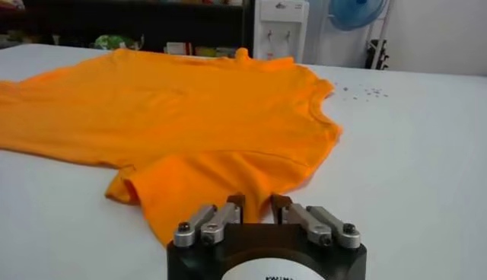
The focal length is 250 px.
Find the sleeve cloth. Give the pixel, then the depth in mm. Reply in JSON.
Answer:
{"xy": [228, 171], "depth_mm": 259}

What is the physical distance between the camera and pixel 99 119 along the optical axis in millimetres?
347

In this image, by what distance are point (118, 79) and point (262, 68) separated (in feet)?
0.976

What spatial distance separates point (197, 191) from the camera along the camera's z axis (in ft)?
0.837

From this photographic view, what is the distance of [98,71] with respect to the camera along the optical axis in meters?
0.522

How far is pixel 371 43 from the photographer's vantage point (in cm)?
165.4

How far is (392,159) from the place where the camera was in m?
0.287

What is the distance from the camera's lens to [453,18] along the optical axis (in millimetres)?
1588

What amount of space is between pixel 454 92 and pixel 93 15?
7.522 ft

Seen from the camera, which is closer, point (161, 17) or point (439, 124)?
point (439, 124)

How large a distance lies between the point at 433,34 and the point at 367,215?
1.991 meters

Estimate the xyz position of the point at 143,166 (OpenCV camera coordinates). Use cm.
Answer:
(-10.8, 2.7, 26.0)

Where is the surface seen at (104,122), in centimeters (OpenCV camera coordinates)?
(-19.6, -2.6, 34.1)

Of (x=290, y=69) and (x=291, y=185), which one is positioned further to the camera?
(x=290, y=69)

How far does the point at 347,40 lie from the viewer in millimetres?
1748

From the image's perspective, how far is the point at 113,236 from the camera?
0.631 feet

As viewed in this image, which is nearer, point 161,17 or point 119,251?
point 119,251

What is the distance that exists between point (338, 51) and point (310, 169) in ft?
5.869
